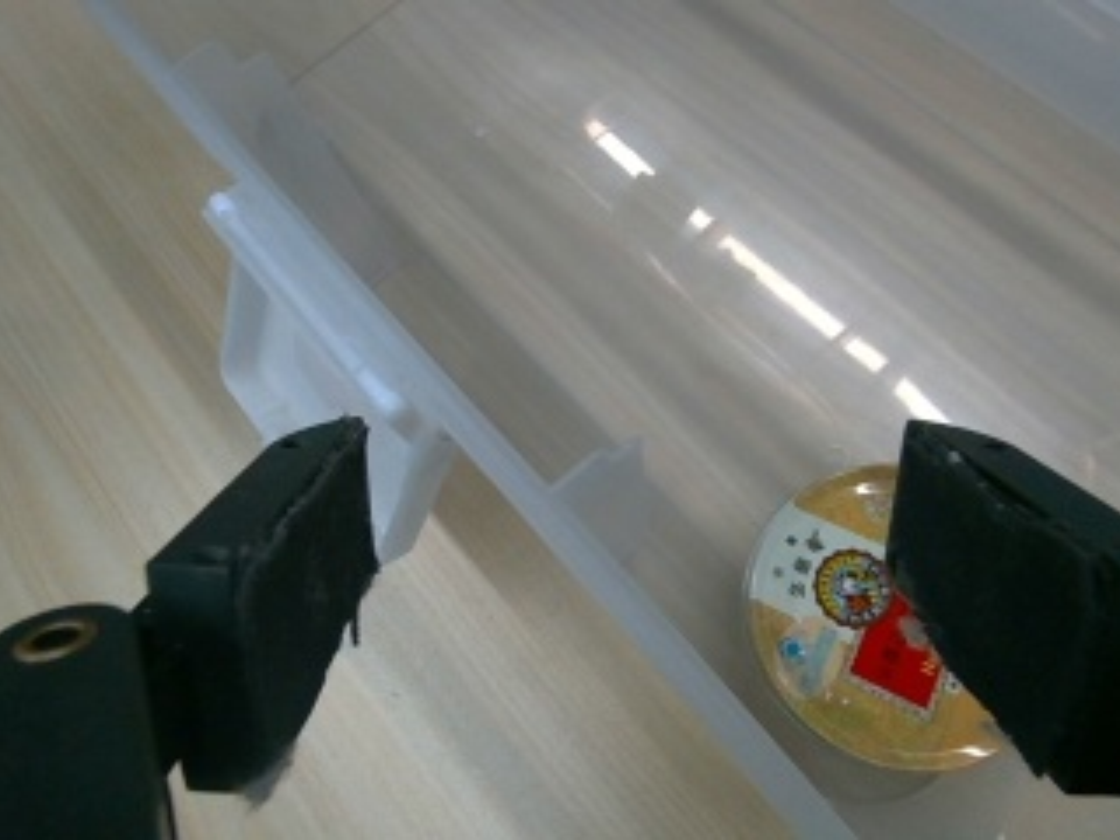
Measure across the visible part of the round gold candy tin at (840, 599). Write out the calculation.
Physical size ≈ 6.3 cm
Edges: (800, 495), (906, 768)
Size in pixels = sqrt((906 - 800)^2 + (768 - 495)^2) = 293 px
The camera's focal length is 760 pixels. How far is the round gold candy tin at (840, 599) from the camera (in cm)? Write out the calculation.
Distance = focal length * physical size / size in pixels = 760 * 6.3 / 293 = 16.3 cm
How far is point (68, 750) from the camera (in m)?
0.051
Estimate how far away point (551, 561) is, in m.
0.216
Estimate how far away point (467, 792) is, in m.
0.200
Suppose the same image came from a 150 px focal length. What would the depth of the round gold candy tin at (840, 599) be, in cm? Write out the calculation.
Distance = focal length * physical size / size in pixels = 150 * 6.3 / 293 = 3.2 cm
